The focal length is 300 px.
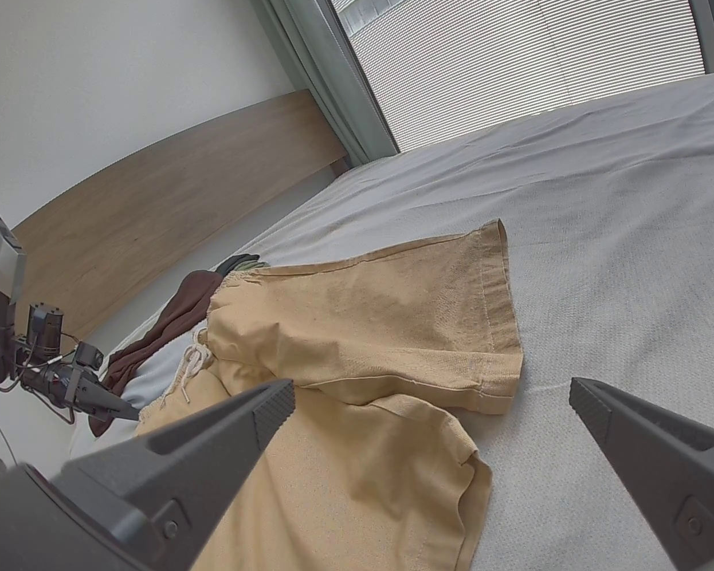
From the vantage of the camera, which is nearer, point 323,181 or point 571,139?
point 571,139

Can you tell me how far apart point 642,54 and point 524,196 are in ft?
3.08

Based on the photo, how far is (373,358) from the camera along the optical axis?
0.620ft

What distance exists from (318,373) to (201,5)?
163.9cm

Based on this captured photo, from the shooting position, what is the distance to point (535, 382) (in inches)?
6.18

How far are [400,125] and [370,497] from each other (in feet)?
4.59

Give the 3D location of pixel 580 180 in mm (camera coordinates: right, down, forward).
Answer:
(285, -130, 296)

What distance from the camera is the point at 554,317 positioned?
0.594ft

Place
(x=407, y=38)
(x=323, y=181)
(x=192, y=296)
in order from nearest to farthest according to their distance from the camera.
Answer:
(x=192, y=296), (x=407, y=38), (x=323, y=181)

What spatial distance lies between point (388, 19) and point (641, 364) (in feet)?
4.69

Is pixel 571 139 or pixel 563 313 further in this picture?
pixel 571 139

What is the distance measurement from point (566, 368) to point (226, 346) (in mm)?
310

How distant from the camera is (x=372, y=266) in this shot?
395 mm

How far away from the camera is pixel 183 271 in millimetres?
1001

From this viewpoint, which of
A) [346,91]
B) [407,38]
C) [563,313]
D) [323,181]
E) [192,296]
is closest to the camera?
[563,313]

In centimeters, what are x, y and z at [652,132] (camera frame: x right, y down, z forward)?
(45.9, -22.9, 27.6)

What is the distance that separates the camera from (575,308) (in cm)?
17.5

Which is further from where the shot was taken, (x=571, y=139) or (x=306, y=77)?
(x=306, y=77)

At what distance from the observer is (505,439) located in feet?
0.47

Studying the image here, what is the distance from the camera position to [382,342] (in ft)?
0.88

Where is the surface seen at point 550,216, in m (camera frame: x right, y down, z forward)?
(0.212, -0.072, 0.275)

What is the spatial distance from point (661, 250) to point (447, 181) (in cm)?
43.6

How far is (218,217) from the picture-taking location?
1.06m
